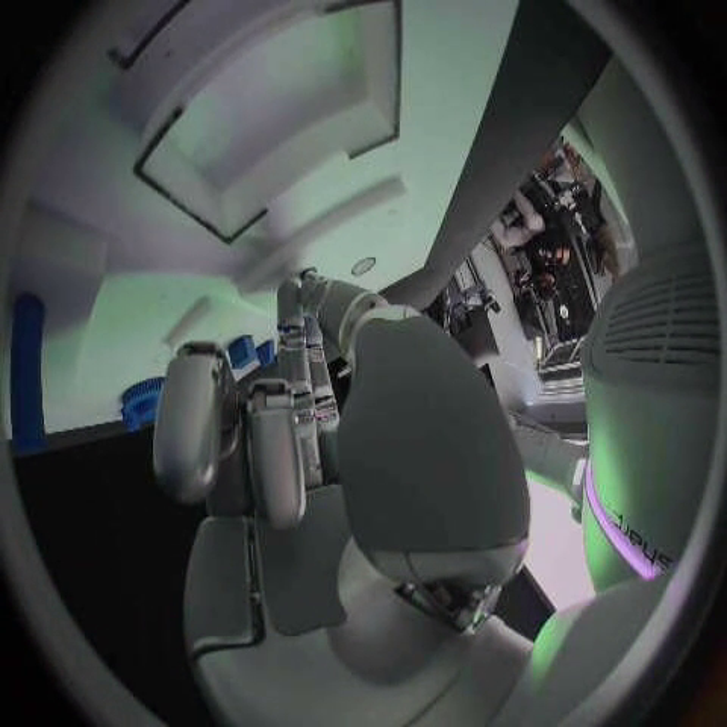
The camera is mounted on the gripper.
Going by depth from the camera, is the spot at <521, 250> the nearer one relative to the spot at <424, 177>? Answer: No
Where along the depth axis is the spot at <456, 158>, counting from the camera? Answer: About 9.2 cm
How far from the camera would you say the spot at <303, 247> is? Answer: About 10.5 cm
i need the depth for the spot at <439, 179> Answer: About 10.6 cm
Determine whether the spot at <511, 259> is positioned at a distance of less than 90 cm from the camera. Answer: No
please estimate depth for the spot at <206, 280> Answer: About 8.7 cm
